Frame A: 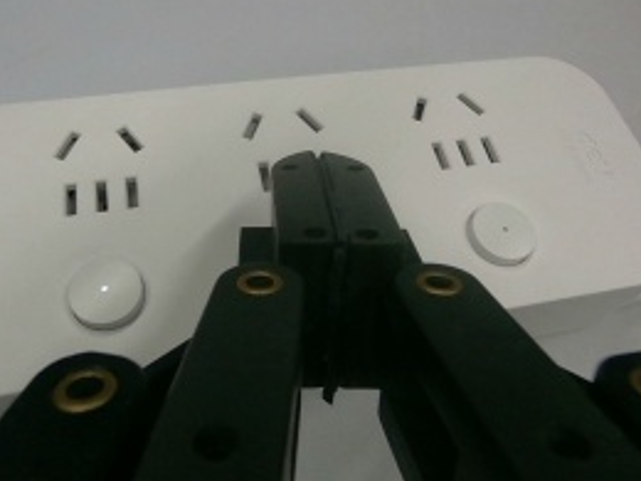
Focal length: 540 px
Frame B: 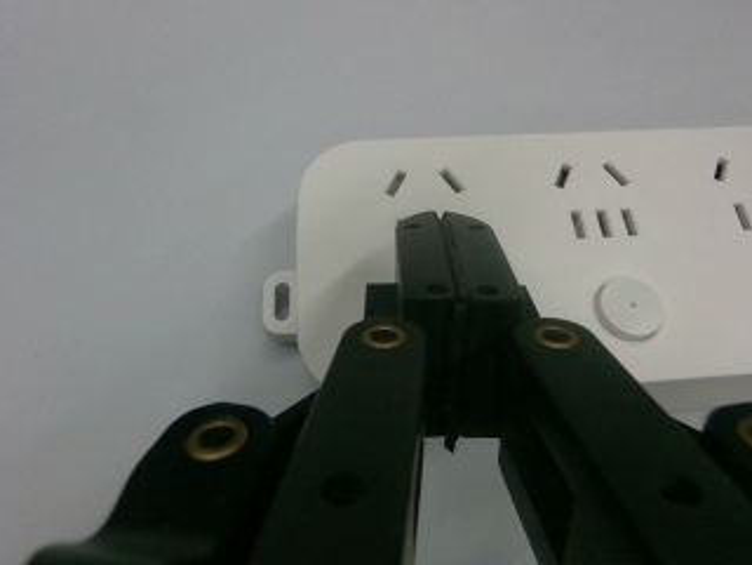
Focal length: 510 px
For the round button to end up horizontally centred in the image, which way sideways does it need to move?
Left
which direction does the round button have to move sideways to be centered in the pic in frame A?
Right
